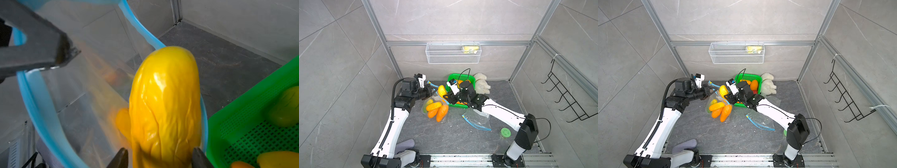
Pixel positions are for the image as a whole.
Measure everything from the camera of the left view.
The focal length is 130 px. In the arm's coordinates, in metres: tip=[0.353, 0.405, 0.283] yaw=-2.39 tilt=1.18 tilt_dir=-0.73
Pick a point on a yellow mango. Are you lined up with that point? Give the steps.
Yellow mango: pixel (163, 112)
Where the gripper would land if it went straight down: (162, 153)
Error right in the image ≈ 0.007 m
Error up in the image ≈ 0.014 m
Image right, in the arm's axes = (cos(yaw), sin(yaw)) = (cos(-2.39), sin(-2.39)) = (-0.731, -0.683)
Image up, in the arm's axes = (-sin(yaw), cos(yaw)) = (0.683, -0.731)
Move = error right · image right + error up · image up = 0.007 · (-0.731, -0.683) + 0.014 · (0.683, -0.731) = (0.004, -0.015) m
New position = tip + move = (0.353, 0.405) + (0.004, -0.015) = (0.357, 0.390) m
Length of the move = √(0.004² + (-0.015)²) = 0.016 m
Lined up (within 0.02 m)? 0.016 < 0.02, so yes
